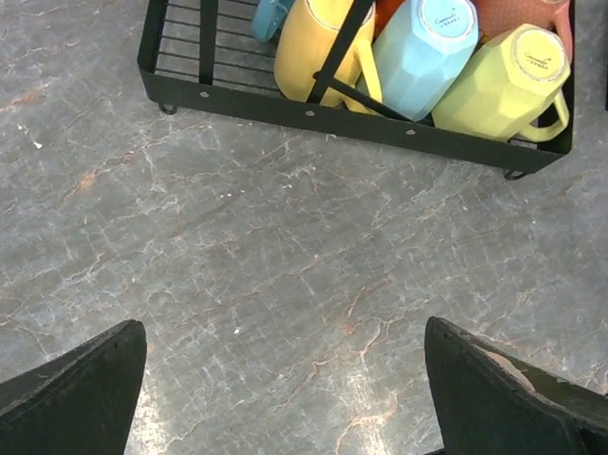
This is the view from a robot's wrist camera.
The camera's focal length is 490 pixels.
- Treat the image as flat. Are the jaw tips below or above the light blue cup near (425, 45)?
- Below
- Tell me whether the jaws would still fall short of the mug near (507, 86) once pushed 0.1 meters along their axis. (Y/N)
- Y
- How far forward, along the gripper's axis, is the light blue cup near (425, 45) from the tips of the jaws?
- 0.297 meters
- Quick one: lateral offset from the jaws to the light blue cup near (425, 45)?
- Right by 0.111 meters
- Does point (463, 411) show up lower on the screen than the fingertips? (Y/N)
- Y
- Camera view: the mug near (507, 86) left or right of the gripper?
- Right
